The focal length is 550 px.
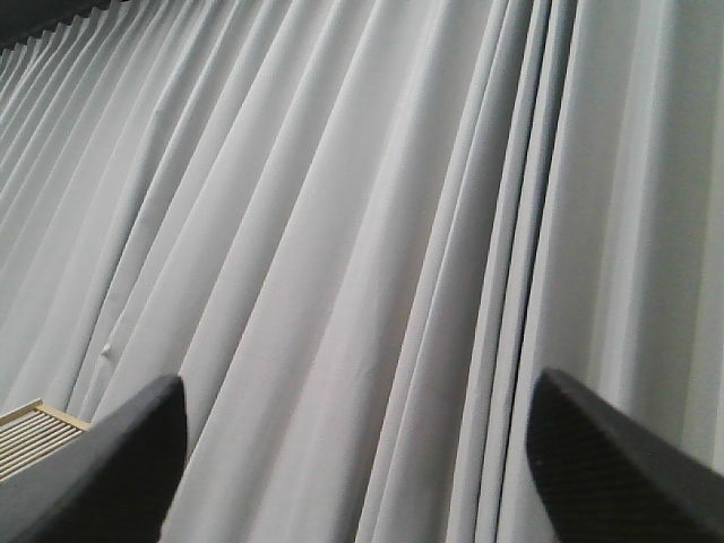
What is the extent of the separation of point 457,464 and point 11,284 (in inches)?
62.18

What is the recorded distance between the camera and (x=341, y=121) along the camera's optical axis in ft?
3.415

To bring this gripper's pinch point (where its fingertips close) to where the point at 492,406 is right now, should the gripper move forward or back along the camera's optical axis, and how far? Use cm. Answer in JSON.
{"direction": "forward", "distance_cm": 55.4}

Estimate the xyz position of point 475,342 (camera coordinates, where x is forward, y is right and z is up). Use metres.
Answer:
(0.717, 0.141, -0.107)

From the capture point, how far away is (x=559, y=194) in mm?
723

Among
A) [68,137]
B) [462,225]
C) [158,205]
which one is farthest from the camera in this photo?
[68,137]

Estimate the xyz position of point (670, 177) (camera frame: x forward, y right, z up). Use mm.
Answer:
(677, 368, 100)

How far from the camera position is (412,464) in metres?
0.695

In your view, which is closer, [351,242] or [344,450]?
[344,450]

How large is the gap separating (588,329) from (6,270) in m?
1.756

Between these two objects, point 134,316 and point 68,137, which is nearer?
point 134,316

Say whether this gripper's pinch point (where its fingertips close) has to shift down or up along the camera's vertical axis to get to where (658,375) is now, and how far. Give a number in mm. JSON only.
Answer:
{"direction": "down", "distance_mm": 93}

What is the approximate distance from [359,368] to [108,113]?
1.394 m

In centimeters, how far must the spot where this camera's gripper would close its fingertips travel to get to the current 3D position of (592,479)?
4.7

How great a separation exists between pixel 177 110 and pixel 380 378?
3.563 ft

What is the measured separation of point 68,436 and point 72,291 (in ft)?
1.688

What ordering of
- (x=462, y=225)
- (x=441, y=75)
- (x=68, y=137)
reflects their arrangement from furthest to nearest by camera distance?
(x=68, y=137) > (x=441, y=75) > (x=462, y=225)

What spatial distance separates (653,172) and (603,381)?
0.853ft

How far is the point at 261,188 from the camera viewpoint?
1.080 meters

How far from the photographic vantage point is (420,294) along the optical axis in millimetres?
787

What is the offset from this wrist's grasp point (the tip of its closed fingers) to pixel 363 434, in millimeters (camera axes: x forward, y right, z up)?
(654, -4, -212)

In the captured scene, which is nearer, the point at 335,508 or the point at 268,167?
the point at 335,508

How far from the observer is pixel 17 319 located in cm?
156.8

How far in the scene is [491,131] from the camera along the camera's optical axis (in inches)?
32.91

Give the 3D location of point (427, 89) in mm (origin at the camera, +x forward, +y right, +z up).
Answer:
(926, 101, 283)

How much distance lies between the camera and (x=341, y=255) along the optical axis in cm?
96.1

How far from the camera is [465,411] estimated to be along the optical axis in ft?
2.253
